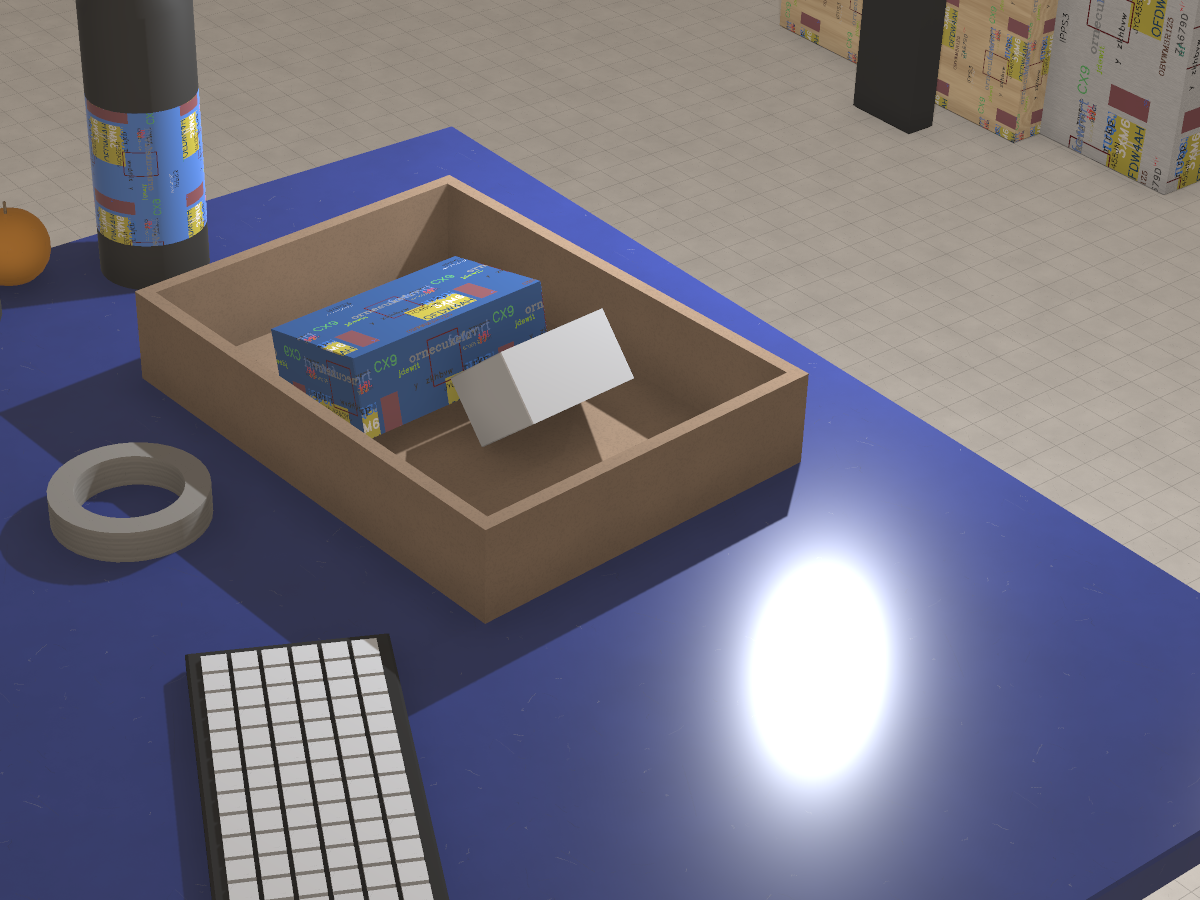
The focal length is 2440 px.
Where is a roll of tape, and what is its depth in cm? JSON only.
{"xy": [133, 531], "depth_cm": 163.4}
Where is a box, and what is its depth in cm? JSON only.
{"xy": [407, 341], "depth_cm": 173.9}
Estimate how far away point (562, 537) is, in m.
1.62
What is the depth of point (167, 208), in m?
1.92
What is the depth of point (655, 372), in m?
1.85
